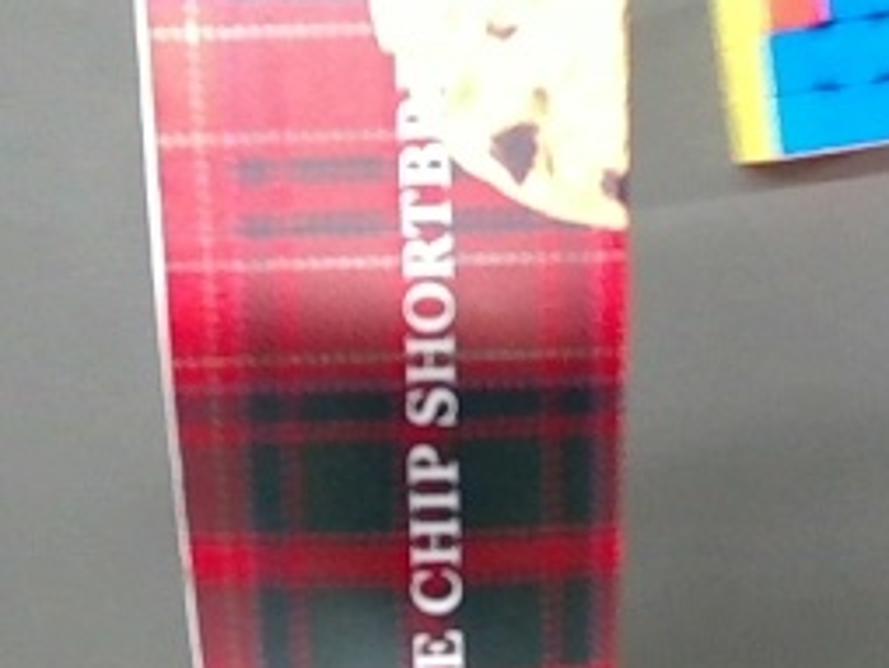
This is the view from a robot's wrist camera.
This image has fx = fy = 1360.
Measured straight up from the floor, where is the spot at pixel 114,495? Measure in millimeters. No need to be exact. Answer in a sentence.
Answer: Relative to the floor, the height of the spot at pixel 114,495 is 0mm.
